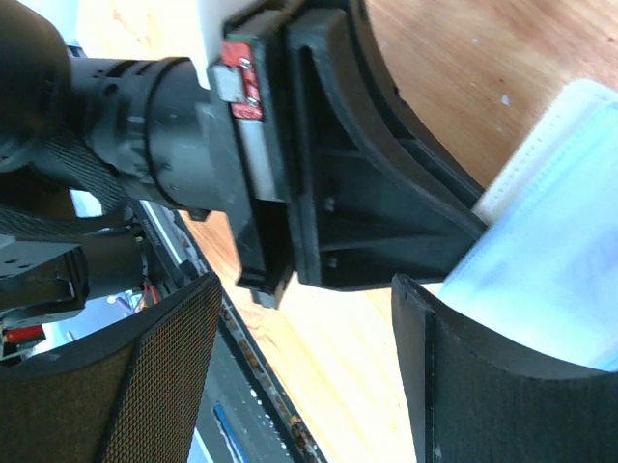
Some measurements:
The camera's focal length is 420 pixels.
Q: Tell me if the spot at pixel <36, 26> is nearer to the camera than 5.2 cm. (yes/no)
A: no
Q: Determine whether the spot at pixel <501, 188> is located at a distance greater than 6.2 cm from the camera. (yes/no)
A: yes
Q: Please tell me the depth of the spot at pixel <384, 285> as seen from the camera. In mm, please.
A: about 166 mm
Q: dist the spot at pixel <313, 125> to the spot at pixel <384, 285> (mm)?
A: about 76 mm
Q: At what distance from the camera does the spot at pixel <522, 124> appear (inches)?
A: about 6.3 in
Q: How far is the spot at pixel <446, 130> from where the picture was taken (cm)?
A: about 18.3 cm
